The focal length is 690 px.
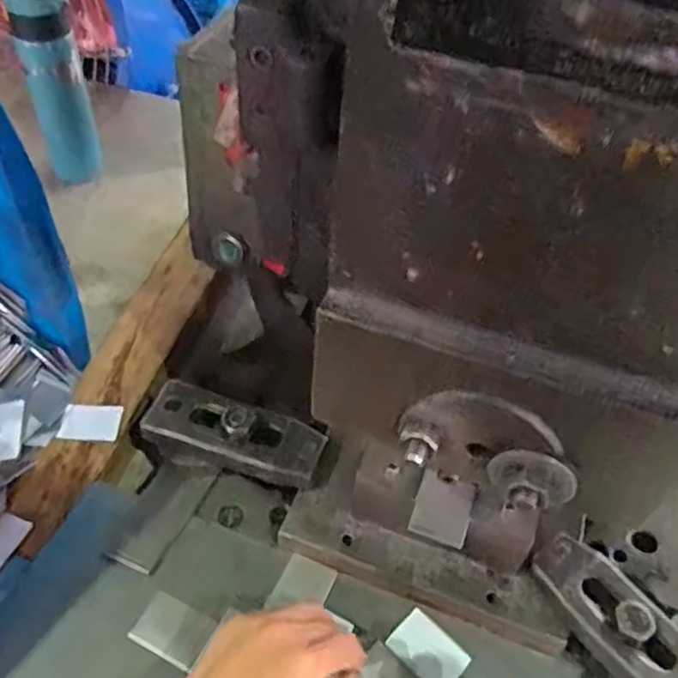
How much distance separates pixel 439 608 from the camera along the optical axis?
472 mm

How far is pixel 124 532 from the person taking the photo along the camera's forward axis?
1.624 ft

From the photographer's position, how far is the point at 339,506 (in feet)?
1.643

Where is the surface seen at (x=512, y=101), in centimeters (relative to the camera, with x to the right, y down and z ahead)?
(5.3, -7.2, 21.0)

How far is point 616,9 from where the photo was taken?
0.656ft

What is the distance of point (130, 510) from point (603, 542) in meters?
0.359

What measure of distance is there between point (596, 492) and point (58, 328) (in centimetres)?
45.8

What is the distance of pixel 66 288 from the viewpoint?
56.6cm

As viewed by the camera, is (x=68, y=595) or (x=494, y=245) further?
(x=68, y=595)

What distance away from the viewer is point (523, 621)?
0.457m

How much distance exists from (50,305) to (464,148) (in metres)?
0.448

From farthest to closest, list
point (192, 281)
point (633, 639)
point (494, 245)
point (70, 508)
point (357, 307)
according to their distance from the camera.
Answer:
point (192, 281) > point (70, 508) > point (633, 639) > point (357, 307) > point (494, 245)

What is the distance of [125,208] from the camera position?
83.1cm

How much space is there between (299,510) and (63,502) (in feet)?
0.583

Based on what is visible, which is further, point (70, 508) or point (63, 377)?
point (63, 377)

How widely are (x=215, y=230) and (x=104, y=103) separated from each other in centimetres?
48.3

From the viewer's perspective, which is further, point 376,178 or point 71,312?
point 71,312

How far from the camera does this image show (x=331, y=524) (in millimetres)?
497

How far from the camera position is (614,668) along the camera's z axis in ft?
1.410

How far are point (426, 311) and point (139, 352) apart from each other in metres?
0.405

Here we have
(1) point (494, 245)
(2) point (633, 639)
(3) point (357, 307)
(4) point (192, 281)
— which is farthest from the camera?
(4) point (192, 281)

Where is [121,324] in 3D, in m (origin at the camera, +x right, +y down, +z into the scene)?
(-0.203, -0.013, 0.645)

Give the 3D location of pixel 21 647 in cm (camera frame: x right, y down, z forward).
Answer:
(-20.5, 19.9, 44.5)
